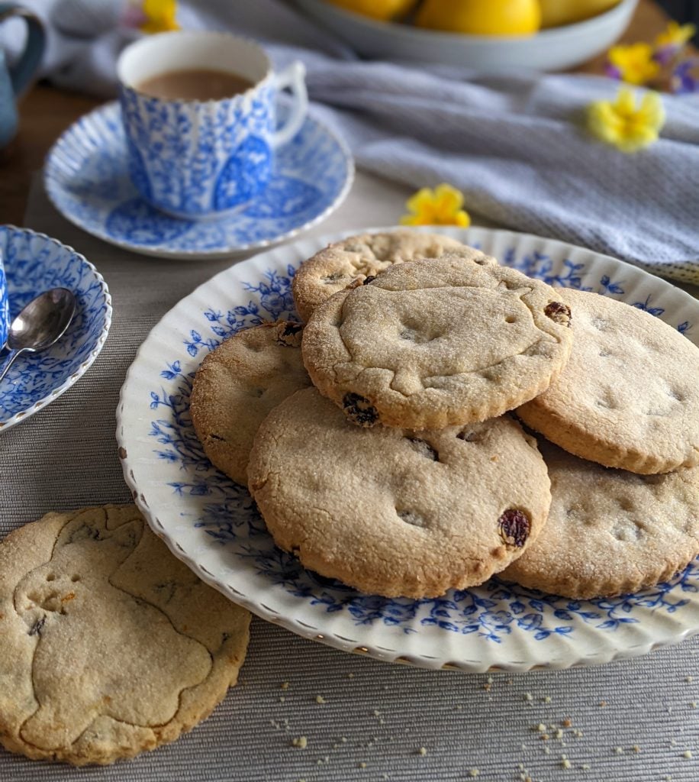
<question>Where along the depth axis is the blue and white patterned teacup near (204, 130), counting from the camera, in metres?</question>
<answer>About 0.533 metres.</answer>
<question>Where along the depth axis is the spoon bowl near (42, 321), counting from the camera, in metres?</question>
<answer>About 0.481 metres.</answer>
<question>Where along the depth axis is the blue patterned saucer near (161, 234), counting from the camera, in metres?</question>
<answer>About 0.556 metres.</answer>
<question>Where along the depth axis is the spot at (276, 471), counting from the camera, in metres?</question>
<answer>About 0.402 metres.</answer>
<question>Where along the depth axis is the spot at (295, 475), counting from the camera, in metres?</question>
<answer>About 0.400 metres.</answer>
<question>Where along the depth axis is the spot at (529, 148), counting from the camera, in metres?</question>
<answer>About 0.608 metres.</answer>
